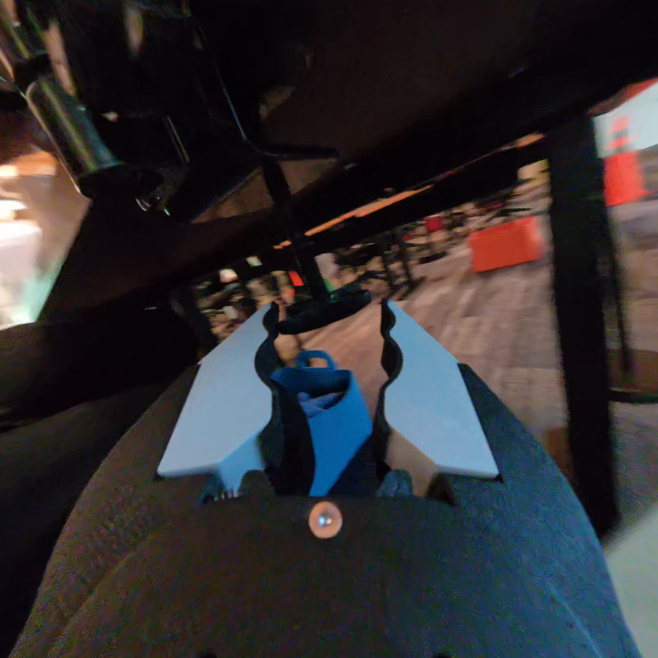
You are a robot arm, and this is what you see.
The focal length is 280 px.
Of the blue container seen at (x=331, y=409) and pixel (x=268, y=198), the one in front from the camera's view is pixel (x=268, y=198).
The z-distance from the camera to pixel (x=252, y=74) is one hundred six millimetres.
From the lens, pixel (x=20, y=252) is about six hundred seventy-seven millimetres away.
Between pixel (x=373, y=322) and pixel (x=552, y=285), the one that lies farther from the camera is pixel (x=373, y=322).
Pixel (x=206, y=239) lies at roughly four hundred thirty-two millimetres from the camera.
